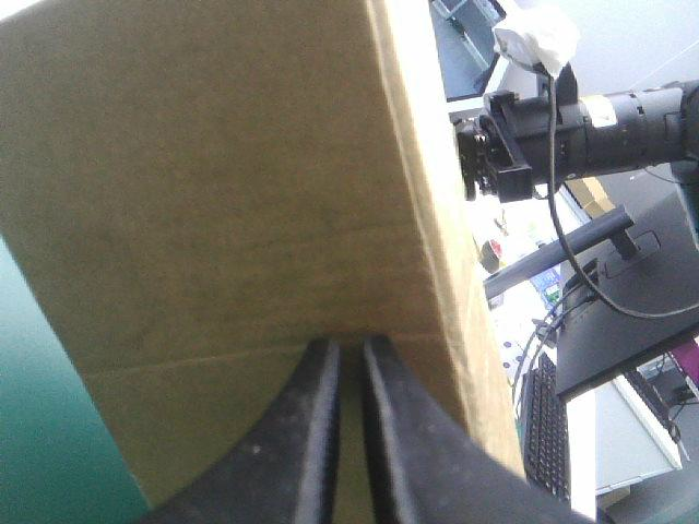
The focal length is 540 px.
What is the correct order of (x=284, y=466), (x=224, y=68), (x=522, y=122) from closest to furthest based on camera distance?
(x=284, y=466) → (x=224, y=68) → (x=522, y=122)

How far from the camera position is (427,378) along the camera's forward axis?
0.12m

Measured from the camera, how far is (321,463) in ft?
0.27

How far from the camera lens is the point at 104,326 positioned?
0.13 m

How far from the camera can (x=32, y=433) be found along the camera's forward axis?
31.8 centimetres

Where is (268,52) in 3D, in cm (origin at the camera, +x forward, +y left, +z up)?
(9.9, 1.4, 3.3)

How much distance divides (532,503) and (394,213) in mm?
57

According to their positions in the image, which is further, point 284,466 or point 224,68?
point 224,68

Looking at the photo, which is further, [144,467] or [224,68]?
[144,467]

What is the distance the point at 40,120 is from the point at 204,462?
0.302 feet

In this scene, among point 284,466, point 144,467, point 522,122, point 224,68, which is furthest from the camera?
point 522,122

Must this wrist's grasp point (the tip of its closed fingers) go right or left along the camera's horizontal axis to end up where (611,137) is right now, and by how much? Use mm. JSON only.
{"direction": "right", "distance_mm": 201}

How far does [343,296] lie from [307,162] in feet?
0.10

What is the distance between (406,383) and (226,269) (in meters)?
0.05

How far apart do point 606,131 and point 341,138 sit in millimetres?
376

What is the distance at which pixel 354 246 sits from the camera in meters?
0.11

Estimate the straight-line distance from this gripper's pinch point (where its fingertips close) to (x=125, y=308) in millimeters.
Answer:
56

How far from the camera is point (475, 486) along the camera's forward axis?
0.212ft

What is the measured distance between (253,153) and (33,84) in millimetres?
48

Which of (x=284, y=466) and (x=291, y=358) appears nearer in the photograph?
(x=284, y=466)

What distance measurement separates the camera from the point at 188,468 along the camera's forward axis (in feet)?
0.47

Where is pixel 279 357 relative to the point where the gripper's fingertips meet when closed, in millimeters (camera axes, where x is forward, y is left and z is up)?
(4, 17, 3)

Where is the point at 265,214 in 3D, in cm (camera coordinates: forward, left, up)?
(11.1, 1.6, 0.4)

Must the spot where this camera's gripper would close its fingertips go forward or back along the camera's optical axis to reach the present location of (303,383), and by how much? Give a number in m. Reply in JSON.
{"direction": "back", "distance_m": 0.025}

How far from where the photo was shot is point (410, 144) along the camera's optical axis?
10.1cm

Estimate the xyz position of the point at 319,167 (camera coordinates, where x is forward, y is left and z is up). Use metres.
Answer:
(0.105, 0.005, 0.013)

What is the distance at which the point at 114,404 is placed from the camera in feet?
0.47
